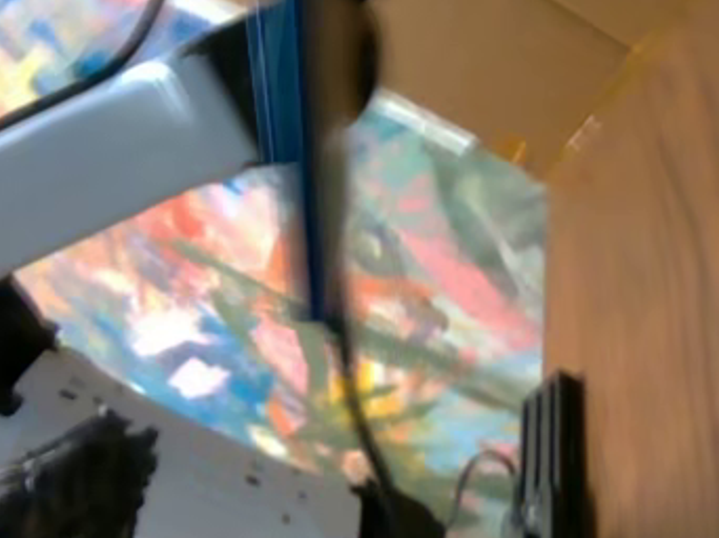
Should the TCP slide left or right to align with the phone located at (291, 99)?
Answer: Left.
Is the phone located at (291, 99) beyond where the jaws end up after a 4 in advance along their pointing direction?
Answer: No.
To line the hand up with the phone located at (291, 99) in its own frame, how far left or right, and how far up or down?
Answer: 1.1 in left and 1.5 in up.
